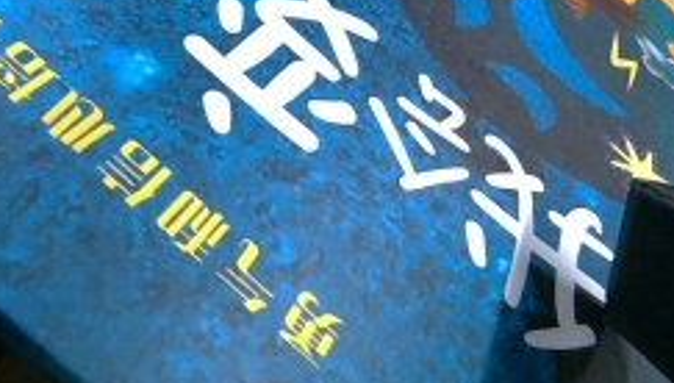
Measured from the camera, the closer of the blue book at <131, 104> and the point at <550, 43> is the blue book at <131, 104>.
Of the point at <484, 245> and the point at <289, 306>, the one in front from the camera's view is the point at <289, 306>.
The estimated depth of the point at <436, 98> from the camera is 99 mm.
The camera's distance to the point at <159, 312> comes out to 59 mm.
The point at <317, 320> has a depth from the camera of 69 mm.
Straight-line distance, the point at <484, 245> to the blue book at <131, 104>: 52 mm.
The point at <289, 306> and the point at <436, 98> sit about 47 mm from each other.
